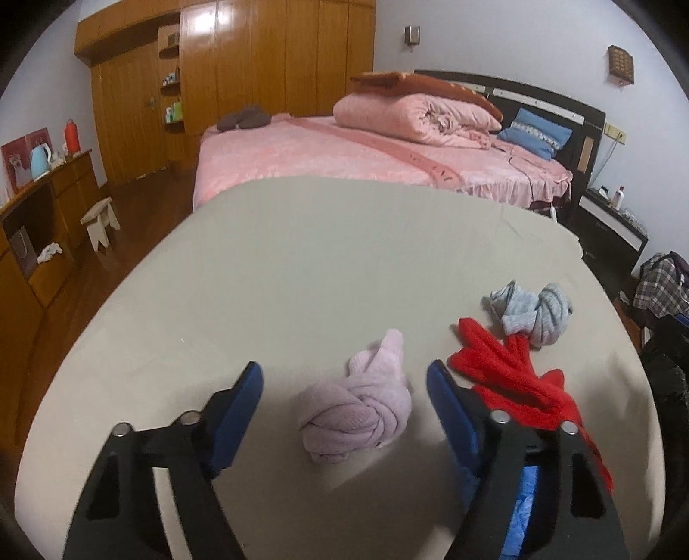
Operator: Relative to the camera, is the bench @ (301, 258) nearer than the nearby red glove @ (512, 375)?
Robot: no
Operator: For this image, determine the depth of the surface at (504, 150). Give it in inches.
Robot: It's about 45.2in away.
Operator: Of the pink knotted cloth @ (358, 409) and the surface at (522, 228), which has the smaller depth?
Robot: Should be the pink knotted cloth @ (358, 409).
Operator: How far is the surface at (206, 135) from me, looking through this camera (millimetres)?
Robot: Estimated at 1327mm.
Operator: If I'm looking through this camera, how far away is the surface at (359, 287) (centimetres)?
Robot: Maybe 20.0cm.
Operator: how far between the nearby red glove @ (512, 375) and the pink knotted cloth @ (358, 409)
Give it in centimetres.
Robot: Best guess: 10.0cm.
